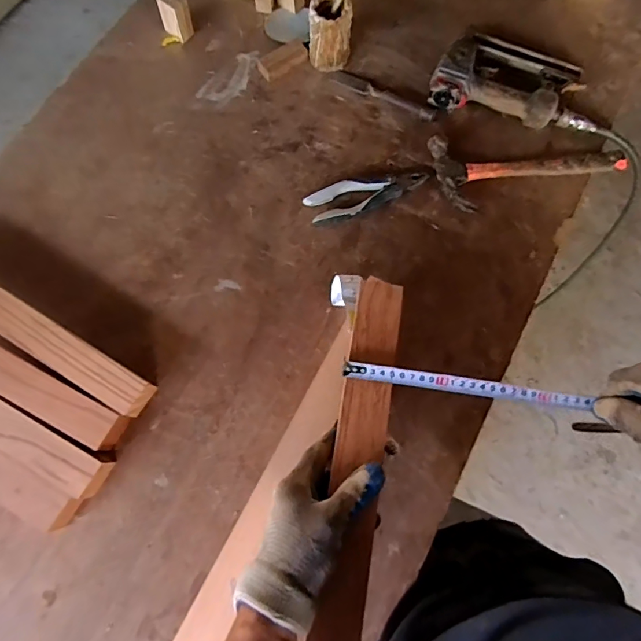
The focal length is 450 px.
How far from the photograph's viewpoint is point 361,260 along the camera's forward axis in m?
0.680

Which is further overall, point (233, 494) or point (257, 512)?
point (233, 494)

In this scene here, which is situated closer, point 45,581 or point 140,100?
point 45,581

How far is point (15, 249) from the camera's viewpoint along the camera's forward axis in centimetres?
64.2

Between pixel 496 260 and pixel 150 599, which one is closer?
pixel 150 599

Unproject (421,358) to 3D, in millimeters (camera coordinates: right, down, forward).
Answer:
(141, 53, 635)

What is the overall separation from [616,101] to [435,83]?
31.7cm

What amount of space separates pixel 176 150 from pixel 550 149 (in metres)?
0.594

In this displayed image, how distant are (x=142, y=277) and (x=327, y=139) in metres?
0.359

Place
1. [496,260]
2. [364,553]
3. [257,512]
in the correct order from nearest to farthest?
[364,553] < [257,512] < [496,260]

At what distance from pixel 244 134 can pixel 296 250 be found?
221 mm

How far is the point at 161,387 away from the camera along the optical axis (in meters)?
0.612

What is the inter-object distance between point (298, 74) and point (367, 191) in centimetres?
24.2

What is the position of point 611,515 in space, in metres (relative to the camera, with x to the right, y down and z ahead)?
(0.799, 0.535, 1.250)

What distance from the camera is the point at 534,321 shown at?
1421 millimetres

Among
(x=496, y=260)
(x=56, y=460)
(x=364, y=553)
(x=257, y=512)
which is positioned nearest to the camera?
(x=364, y=553)

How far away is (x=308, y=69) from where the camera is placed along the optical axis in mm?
753

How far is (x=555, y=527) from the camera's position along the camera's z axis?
1247 mm

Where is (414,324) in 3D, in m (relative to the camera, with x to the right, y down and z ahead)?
(0.134, 0.005, 0.649)

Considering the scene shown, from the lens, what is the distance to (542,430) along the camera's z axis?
1.322 metres

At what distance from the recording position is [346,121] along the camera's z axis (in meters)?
0.737

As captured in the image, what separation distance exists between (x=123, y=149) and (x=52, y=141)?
4.16 inches

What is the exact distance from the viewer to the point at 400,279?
26.45 inches
